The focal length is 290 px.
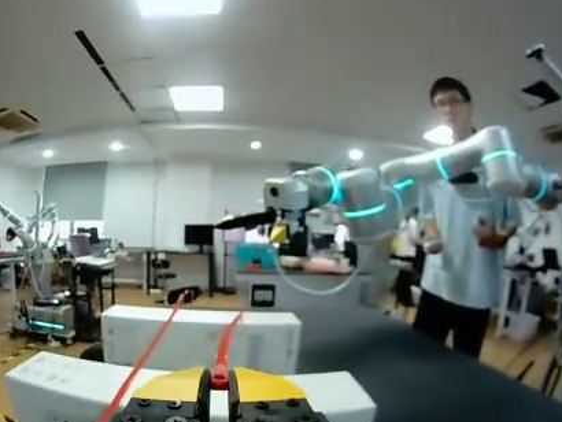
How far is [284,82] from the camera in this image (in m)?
2.991

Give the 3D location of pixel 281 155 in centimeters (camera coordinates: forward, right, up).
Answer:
(523.8, 3.2, 100.9)

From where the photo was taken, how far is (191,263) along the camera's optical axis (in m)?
4.724

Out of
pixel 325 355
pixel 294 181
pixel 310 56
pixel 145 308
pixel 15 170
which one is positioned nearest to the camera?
pixel 145 308

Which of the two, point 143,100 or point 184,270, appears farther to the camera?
point 184,270

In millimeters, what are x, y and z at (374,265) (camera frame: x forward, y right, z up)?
(2694, 926, -497)

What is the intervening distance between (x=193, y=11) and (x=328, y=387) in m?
2.256

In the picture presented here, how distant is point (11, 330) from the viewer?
5.470 feet

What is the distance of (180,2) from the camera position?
5.056 ft

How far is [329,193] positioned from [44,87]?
10.649 ft

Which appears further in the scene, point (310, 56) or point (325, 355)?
point (310, 56)

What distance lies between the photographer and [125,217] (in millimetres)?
4486

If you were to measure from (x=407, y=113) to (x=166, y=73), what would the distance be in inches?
120.29

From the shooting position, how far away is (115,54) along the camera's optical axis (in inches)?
80.61

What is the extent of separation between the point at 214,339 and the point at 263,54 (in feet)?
8.712

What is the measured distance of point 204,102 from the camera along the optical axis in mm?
3250

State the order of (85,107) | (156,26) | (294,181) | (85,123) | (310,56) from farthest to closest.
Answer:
(85,123) > (85,107) > (310,56) > (156,26) > (294,181)

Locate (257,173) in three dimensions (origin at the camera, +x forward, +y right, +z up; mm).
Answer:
(5278, -425, 690)

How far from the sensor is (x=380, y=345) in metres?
0.564

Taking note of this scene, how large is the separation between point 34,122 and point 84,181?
174.8 cm

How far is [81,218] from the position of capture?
4260mm

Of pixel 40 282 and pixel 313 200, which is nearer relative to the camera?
pixel 313 200

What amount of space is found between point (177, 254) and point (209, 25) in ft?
11.740
